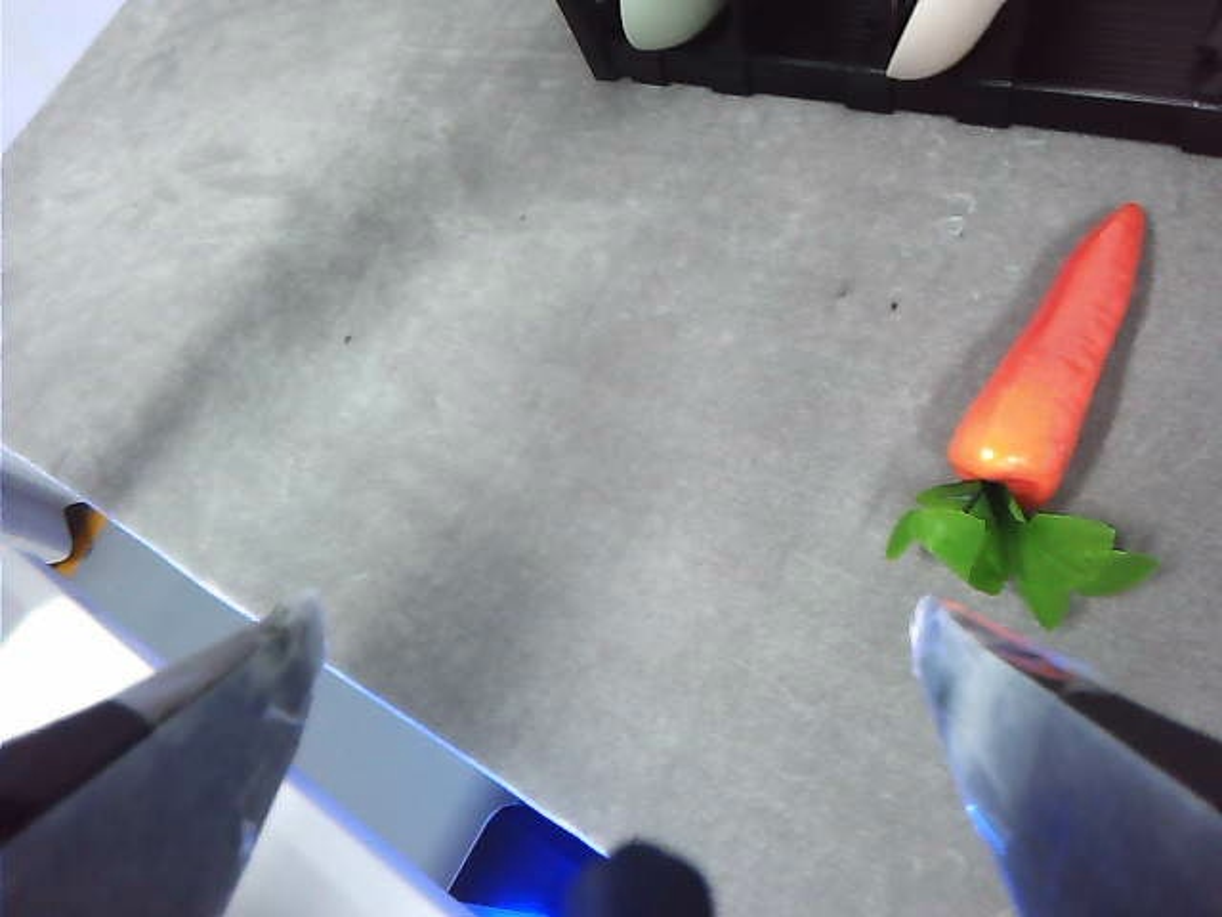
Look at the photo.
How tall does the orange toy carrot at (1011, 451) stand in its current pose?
About 5 centimetres
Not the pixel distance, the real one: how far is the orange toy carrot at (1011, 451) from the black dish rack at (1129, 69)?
About 20 centimetres
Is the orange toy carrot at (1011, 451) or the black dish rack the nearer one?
The orange toy carrot
